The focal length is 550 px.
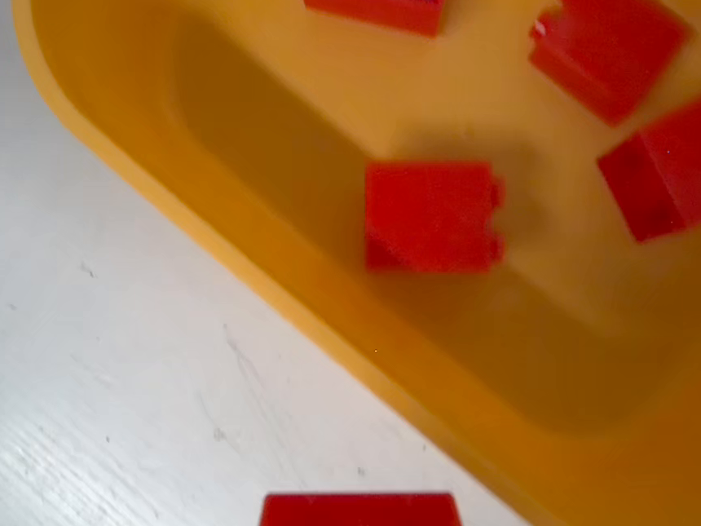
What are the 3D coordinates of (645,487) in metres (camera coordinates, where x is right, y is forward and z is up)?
(0.087, 0.158, -0.062)

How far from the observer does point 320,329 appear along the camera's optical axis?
0.13 m

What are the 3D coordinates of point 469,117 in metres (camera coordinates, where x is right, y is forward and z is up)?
(0.042, 0.199, 0.048)

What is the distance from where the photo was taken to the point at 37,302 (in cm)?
20.7

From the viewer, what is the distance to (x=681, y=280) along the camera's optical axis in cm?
19.0

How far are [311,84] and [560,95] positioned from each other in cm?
8.8

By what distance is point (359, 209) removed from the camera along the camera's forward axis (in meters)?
0.20

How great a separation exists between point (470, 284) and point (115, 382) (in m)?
0.14

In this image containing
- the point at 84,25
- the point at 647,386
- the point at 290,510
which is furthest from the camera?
the point at 647,386

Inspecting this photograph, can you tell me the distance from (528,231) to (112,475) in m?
0.17

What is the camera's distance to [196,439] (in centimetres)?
20.0

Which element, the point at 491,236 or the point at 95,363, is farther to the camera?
the point at 95,363

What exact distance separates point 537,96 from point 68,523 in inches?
8.88

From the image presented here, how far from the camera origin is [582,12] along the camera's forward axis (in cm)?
18.5

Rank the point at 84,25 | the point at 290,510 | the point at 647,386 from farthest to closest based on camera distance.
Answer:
1. the point at 647,386
2. the point at 84,25
3. the point at 290,510

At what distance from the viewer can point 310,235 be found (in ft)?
0.65

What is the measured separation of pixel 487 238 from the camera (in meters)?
0.17

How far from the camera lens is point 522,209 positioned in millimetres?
195

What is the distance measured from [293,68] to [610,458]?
167 mm

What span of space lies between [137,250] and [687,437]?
196 mm

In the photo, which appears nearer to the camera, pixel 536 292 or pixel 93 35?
pixel 93 35

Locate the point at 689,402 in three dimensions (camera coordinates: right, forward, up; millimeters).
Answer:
(112, 179, -44)
